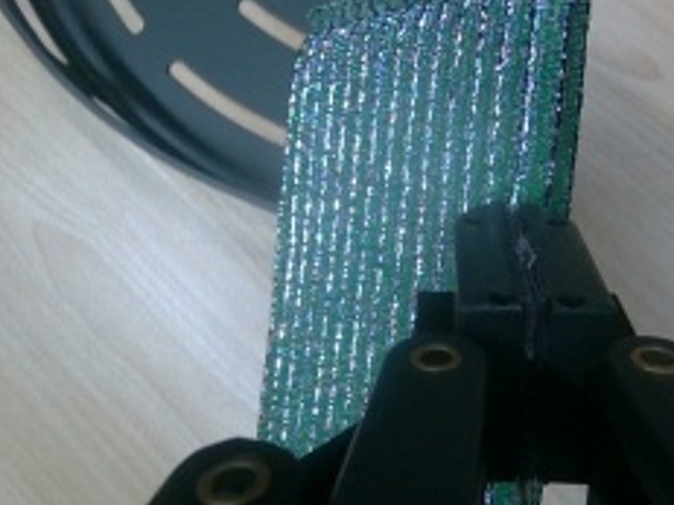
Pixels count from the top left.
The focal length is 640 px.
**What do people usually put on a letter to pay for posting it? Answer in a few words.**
A postage stamp

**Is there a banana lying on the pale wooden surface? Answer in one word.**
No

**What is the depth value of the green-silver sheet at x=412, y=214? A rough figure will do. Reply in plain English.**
Roughly 148 millimeters.

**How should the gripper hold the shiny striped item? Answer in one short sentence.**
Pinch it firmly by one end, since it looks soft and could bend.

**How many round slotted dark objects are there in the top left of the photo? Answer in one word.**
One

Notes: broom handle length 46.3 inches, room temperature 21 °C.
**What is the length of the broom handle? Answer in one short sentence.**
The broom handle is 46.3 inches long.

